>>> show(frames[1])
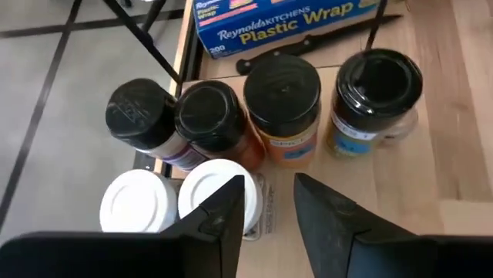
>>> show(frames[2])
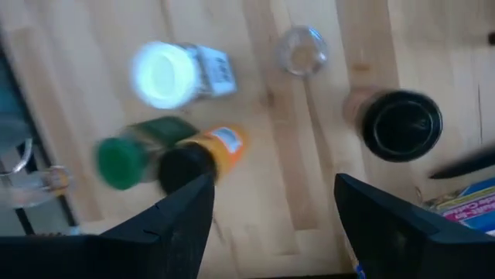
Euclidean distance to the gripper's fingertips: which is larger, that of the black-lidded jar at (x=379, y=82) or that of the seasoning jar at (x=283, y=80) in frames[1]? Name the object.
The black-lidded jar
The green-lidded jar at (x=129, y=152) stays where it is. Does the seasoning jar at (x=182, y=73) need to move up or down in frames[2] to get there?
Down
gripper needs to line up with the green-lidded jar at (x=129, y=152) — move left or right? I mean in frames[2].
Left
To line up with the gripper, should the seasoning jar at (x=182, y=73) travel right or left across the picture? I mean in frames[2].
Right
